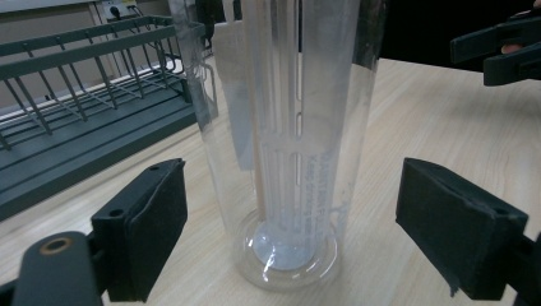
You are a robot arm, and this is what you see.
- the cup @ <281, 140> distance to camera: 10.0 cm
